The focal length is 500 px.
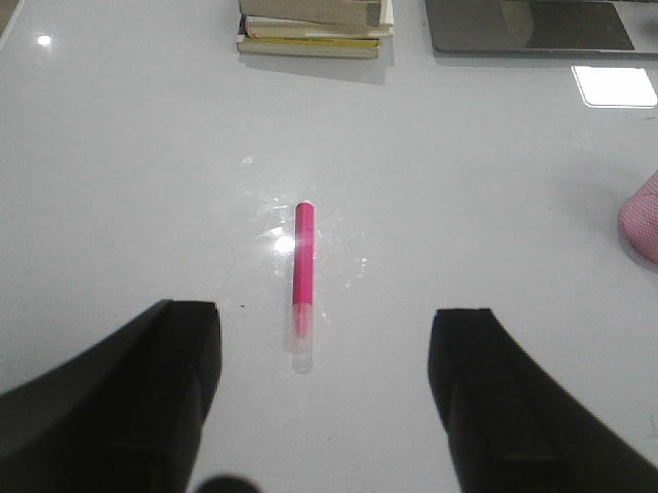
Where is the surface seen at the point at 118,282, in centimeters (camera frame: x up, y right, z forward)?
(-4.7, -16.8, 40.4)

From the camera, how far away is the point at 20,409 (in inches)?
2.85

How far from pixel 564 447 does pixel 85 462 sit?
6.9 cm

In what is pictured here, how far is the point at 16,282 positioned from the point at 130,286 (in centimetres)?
8.9

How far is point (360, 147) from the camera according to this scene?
48.6 cm

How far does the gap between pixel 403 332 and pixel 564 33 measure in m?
0.40

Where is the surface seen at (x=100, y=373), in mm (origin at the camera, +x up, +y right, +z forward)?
(-24, -37, 82)

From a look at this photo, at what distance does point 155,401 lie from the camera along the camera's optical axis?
83 millimetres

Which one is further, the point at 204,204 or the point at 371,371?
the point at 204,204

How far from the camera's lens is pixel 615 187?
18.37 inches

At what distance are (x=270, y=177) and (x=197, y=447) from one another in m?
0.38

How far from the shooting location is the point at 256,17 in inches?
20.72

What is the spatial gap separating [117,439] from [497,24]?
1.973 feet

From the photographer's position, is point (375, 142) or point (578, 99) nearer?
point (375, 142)

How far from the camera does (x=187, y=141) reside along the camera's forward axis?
485 millimetres

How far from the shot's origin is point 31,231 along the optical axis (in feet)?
1.40

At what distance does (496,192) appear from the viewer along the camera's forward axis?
46.1 centimetres

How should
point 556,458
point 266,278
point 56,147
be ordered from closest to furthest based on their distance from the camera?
point 556,458
point 266,278
point 56,147

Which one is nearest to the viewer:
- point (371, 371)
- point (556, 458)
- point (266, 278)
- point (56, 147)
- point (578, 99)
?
point (556, 458)

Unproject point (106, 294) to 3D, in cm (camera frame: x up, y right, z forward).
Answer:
(-5.5, -17.5, 39.8)

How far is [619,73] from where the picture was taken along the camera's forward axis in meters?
0.55

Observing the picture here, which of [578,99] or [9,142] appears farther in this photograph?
[578,99]

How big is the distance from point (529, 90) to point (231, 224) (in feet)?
1.11
